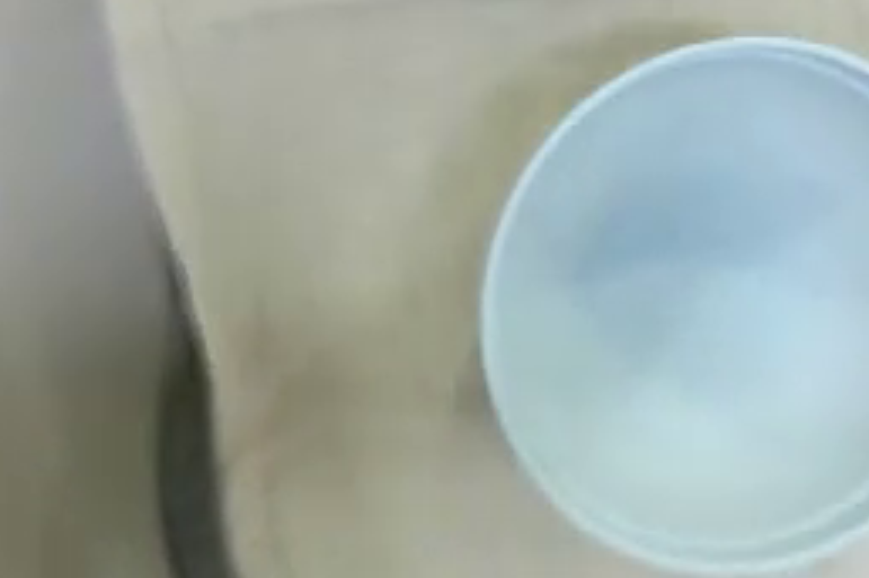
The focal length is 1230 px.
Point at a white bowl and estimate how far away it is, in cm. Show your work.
Location: (742, 282)
Endpoints: (740, 38), (740, 572)
Size in the image = 572 - 38 = 534 px
True size ≈ 12.2 cm
Depth = focal length · true size / size in the image = 1230 · 12.2 / 534 = 28.1 cm
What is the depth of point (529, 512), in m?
0.299
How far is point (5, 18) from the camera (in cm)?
27.0
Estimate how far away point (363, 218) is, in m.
0.283
